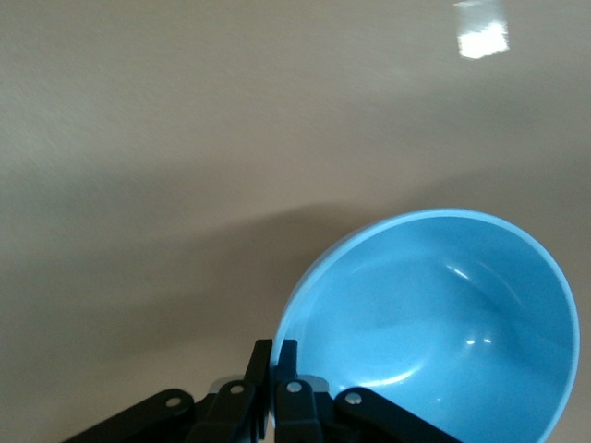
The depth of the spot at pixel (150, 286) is 22.5 cm.
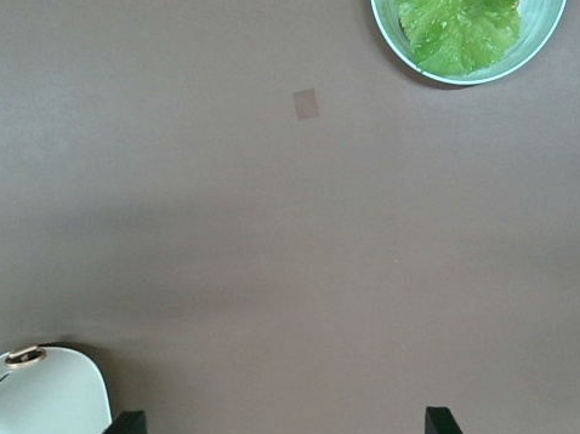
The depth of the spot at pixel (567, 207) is 51.2 cm.
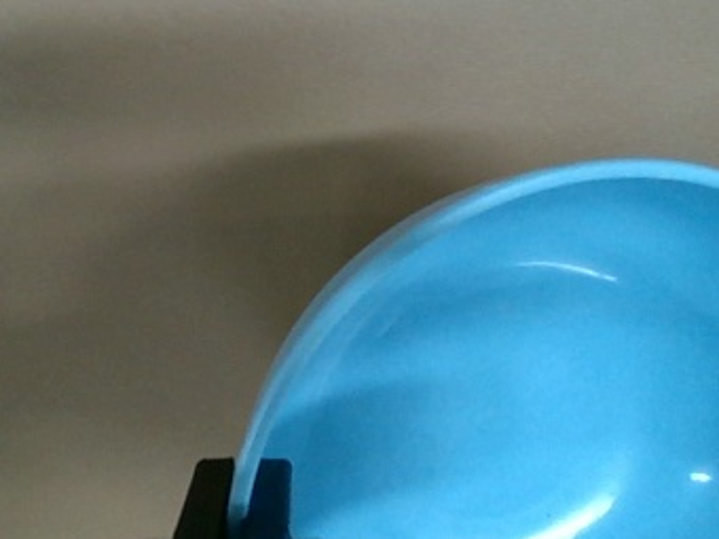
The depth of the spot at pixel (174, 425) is 27.3 cm.
